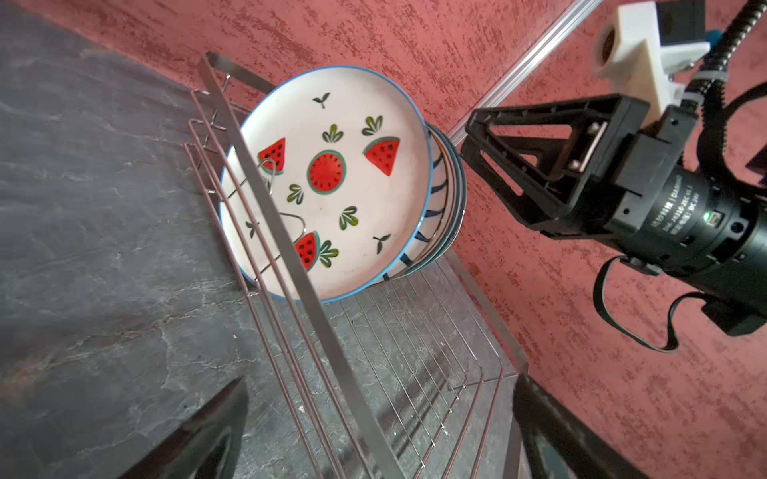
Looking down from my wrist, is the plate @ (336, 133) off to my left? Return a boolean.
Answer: true
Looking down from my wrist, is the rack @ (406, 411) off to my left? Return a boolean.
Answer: false
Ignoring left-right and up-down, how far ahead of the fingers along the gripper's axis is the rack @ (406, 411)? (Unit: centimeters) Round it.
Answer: The rack @ (406, 411): 13 centimeters.
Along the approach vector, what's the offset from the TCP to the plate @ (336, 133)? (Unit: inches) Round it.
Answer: Approximately 8 inches.
